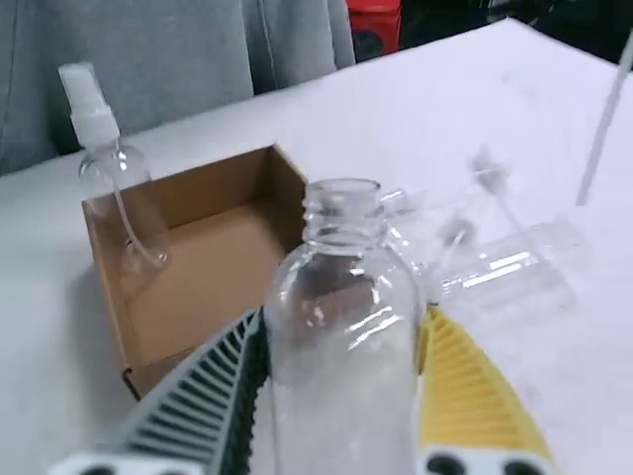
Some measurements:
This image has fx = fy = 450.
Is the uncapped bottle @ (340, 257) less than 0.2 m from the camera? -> yes
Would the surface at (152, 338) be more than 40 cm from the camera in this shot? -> no
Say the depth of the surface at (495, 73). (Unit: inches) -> 24.2 in.
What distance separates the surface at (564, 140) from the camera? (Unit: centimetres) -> Around 48.5 cm.
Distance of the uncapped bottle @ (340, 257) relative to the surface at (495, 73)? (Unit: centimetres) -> Roughly 60.5 cm.
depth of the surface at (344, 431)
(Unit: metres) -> About 0.111 m from the camera.
